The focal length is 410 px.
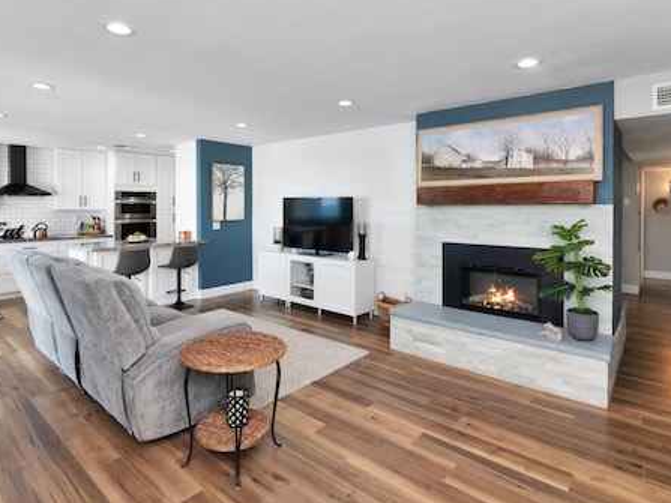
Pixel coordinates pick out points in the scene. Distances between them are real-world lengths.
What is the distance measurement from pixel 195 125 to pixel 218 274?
234cm

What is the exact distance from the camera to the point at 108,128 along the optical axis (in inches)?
197

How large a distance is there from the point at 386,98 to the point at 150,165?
4993 mm

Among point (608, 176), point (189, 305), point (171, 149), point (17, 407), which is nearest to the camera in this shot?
point (17, 407)

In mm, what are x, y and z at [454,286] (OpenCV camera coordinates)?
(1197, 344, 4214)

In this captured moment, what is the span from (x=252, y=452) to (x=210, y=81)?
107 inches

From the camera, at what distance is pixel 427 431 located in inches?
102

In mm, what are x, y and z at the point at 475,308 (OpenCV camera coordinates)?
(1378, 560, 4131)

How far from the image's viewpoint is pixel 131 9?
207cm

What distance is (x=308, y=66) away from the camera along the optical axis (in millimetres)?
2957

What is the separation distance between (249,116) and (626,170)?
19.2 feet

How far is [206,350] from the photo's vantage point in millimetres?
2285

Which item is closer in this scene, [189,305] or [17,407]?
[17,407]

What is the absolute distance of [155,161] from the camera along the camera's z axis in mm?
7185

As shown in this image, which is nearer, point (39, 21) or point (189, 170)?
point (39, 21)

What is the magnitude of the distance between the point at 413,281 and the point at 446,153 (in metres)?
1.58

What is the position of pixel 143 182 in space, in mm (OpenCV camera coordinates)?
(-3349, -1208, 7052)

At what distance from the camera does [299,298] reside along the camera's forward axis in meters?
5.56

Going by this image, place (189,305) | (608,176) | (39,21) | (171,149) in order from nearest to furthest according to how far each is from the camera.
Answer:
(39,21)
(608,176)
(189,305)
(171,149)

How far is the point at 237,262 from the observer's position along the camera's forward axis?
658cm

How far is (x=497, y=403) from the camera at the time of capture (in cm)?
300

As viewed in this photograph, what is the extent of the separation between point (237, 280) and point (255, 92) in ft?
12.0
